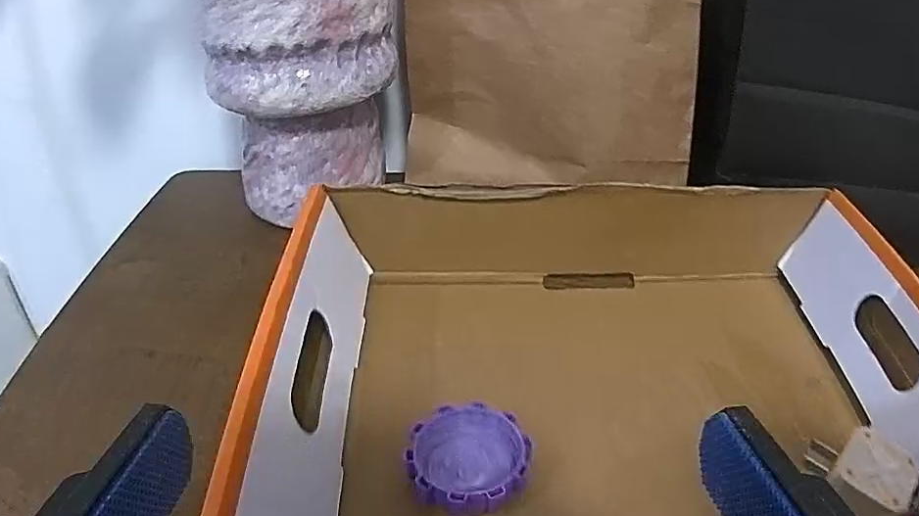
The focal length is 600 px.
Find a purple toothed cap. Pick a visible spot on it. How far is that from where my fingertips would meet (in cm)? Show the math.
Where the fingertips would meet: pixel (442, 389), depth ≈ 13.1 cm
Purple toothed cap: pixel (468, 462), depth ≈ 23.5 cm
Forward = object depth - fingertip depth = 23.5 - 13.1 = 10.4 cm
Right of the fingertips ≈ 1.1 cm
Down from the fingertips ≈ 6.0 cm
Distance = √(forward² + right² + down²) = √(10.4² + 1.1² + 6.0²) = 12.1 cm
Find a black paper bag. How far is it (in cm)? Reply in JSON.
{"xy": [860, 2], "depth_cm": 28.9}
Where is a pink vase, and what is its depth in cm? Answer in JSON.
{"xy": [297, 41], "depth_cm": 32.7}
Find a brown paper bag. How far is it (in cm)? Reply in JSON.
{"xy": [547, 12], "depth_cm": 36.5}
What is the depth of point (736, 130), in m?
0.34
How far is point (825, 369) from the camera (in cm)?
29.2
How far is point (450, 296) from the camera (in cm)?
35.5
